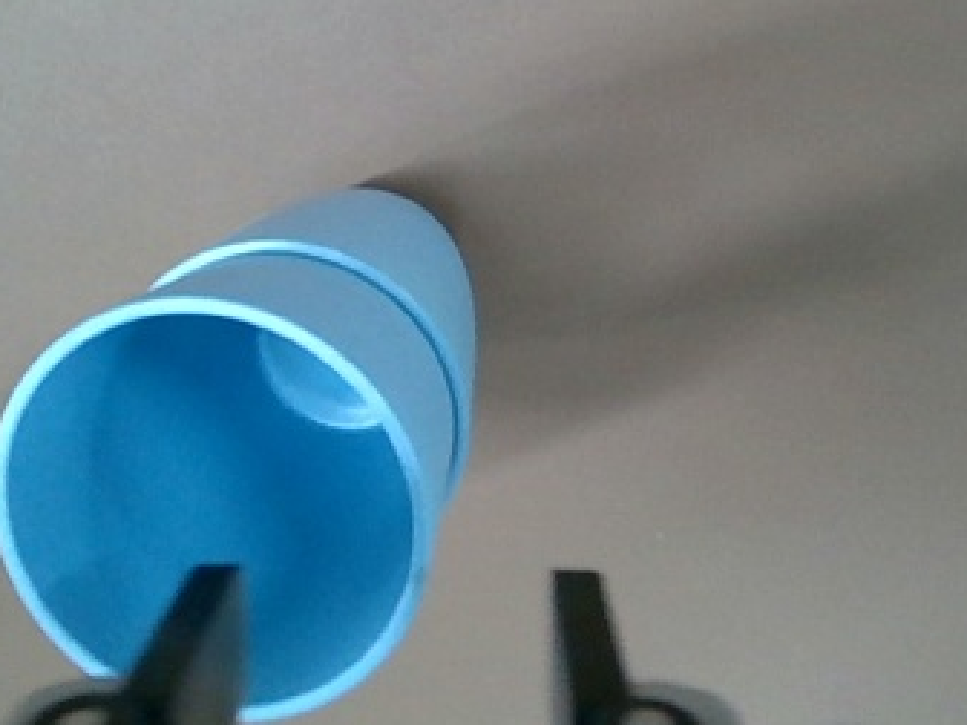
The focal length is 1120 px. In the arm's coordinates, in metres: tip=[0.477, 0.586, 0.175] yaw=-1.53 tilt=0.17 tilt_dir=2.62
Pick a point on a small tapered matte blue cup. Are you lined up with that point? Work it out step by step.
Small tapered matte blue cup: at (260, 418)
Spot straight below the gripper: (431, 513)
Error right in the picture ≈ -0.059 m
Error up in the picture ≈ -0.027 m (measured parallel to the ground, though from here the point appears above the landing spot)
Picture right, in the arm's axes = (cos(yaw), sin(yaw)) = (cos(-1.53), sin(-1.53)) = (0.041, -0.999)
Picture up, in the arm's axes = (-sin(yaw), cos(yaw)) = (0.999, 0.041)
Move = error right × picture right + error up × picture up = -0.059 × (0.041, -0.999) + (-0.027) × (0.999, 0.041) = (-0.029, 0.058) m
New position = tip + move = (0.477, 0.586) + (-0.029, 0.058) = (0.448, 0.644) m
Length of the move = √((-0.029)² + 0.058²) = 0.065 m
Lined up (within 0.02 m)? 0.065 ≥ 0.02, so no
